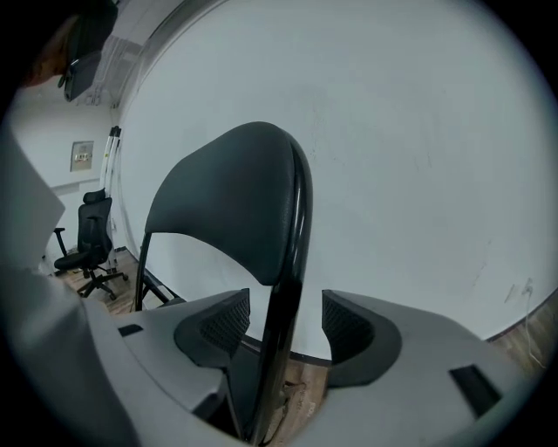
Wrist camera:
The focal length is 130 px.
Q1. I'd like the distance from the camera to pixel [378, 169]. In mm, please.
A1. About 184 mm.

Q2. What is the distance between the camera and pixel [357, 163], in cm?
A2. The camera is 19.5 cm from pixel [357, 163].

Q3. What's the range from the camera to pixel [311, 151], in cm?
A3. Around 21.7 cm.

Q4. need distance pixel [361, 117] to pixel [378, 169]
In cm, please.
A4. 10.5 cm

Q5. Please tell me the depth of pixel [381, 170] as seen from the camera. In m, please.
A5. 0.182 m from the camera.

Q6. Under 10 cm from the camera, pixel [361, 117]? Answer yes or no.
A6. no

